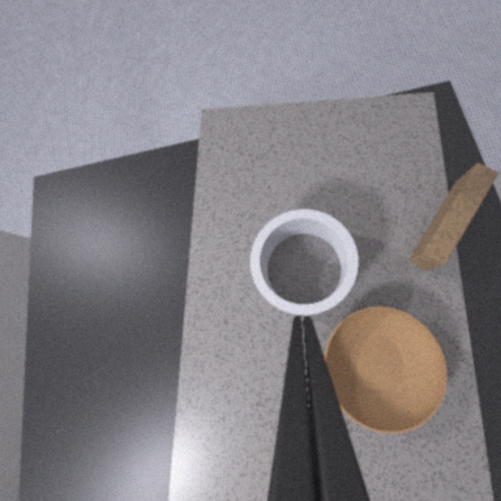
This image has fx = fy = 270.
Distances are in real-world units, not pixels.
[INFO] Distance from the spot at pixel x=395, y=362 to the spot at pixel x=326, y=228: 14 cm
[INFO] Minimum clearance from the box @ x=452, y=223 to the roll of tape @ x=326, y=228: 6 cm
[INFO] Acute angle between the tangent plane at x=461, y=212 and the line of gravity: 90 deg
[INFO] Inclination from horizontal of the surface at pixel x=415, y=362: 30 deg
